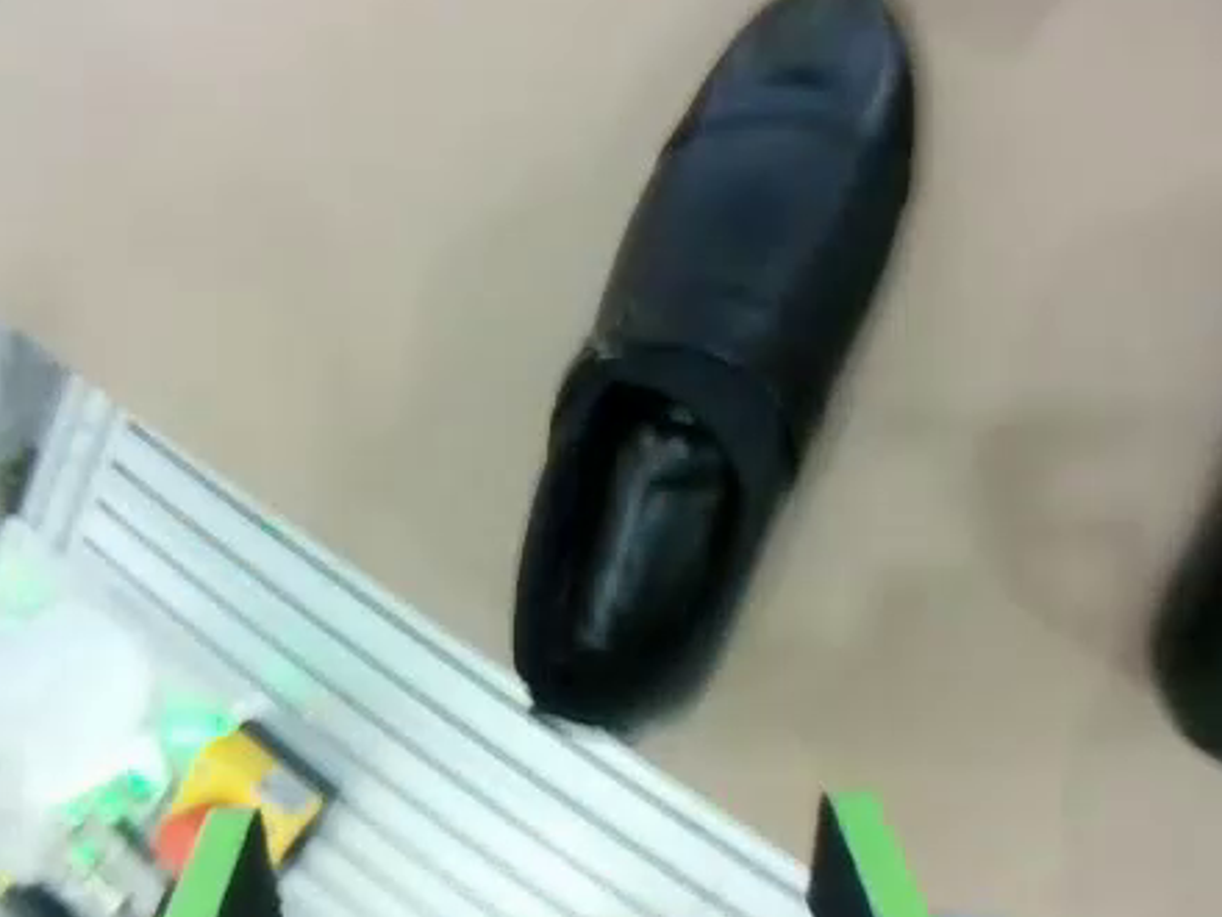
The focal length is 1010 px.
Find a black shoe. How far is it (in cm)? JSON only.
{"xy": [754, 257], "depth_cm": 28.6}
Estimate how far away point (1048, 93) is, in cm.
30.1
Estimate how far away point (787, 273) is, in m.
0.285
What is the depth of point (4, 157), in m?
0.473
